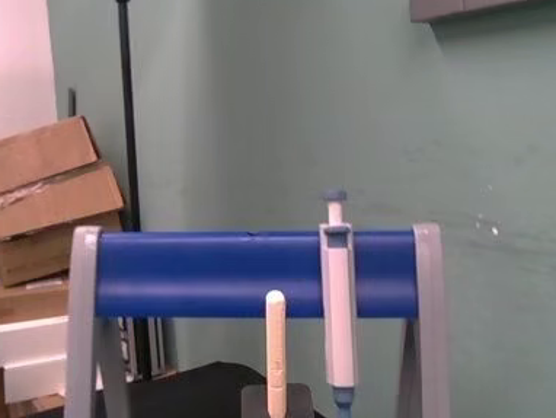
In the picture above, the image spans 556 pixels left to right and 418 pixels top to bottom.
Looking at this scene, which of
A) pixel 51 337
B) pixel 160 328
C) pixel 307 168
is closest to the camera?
pixel 307 168

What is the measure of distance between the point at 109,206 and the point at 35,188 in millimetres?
222

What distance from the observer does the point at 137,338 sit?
1.510 metres

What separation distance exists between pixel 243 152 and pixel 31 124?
1.549 metres

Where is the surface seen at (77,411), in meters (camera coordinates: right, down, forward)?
(-0.155, 0.156, 0.436)

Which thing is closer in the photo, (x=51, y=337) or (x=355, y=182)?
(x=355, y=182)

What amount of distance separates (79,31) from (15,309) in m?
1.073

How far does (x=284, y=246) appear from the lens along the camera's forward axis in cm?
46.0

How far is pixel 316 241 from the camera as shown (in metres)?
0.461

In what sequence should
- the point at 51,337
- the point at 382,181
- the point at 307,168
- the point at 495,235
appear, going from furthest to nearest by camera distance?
the point at 51,337 → the point at 307,168 → the point at 382,181 → the point at 495,235

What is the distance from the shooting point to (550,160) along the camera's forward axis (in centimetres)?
72.0

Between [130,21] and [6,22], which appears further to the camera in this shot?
[6,22]

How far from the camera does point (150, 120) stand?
164.8cm

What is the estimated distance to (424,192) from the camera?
2.899 feet

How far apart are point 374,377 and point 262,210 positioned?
1.364 ft

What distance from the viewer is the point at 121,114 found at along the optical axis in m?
1.859

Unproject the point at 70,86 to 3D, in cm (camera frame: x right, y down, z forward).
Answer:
(-84.0, -49.6, 225.7)

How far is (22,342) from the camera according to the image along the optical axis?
156.9 centimetres

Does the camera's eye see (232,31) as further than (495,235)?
Yes

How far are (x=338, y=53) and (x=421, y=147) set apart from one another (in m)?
0.238

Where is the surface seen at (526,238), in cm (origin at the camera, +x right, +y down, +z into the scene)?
(31.9, 3.7, 76.0)

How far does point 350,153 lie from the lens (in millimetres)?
1002

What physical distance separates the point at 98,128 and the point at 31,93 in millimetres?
574
